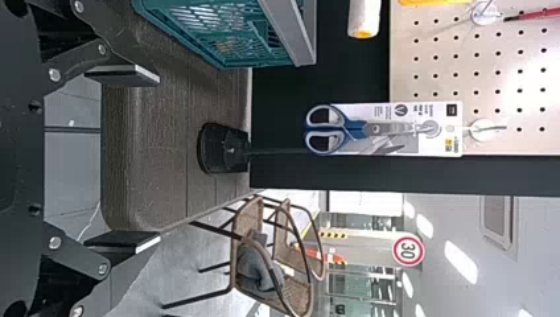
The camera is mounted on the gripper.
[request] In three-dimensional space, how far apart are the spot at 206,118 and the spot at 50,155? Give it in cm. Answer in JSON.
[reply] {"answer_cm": 84.7}
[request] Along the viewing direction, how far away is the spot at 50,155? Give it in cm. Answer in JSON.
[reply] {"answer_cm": 95.0}
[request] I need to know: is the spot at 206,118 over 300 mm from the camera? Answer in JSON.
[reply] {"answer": true}
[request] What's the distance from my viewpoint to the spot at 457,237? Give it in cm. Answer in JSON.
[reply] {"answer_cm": 392.0}
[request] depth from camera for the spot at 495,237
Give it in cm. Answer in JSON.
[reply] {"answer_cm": 338.1}
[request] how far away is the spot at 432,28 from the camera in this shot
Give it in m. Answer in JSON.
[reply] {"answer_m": 0.455}
